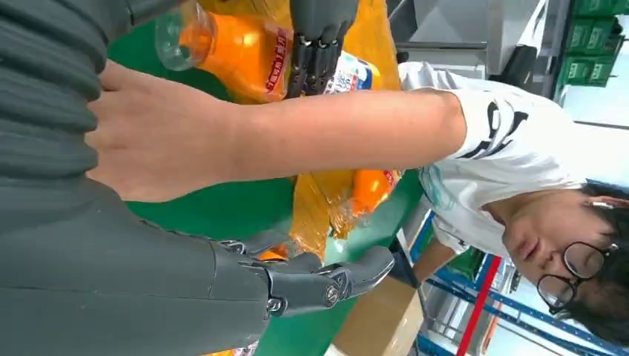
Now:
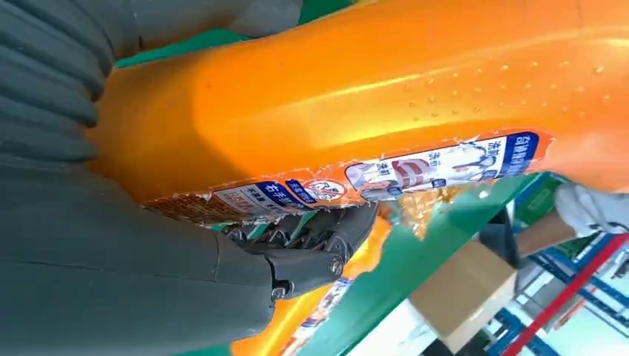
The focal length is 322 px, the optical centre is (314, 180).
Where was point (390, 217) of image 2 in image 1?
[288, 253]
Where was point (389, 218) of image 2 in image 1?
[287, 254]
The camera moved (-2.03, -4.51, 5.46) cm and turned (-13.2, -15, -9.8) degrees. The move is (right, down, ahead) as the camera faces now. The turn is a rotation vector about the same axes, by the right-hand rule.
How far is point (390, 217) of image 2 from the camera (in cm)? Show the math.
Same point in image 1: (288, 253)
Lens distortion: small
With the camera's turn undone = (288, 253) rotated by (13.2, 15, 9.8) degrees = (367, 180)
Disparity in y = 180 - 217 = -37 px
Pixels from centre = 180 - 180 = 0 px
Depth = (focal length * move down - pixels from centre * move ahead) / disparity = (322 * (-4.51) - 0 * 5.46) / (-37) = (-1452.22 - 0) / (-37) = -1452.22 / (-37) = 39.2 cm
